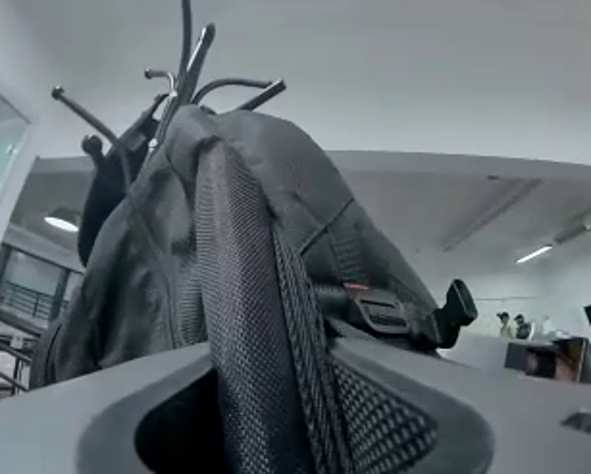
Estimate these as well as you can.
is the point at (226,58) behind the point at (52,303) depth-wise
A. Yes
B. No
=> B
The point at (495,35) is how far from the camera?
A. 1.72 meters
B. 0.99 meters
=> A
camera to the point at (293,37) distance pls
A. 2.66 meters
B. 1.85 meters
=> B
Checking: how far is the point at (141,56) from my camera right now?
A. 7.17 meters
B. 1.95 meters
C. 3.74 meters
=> B
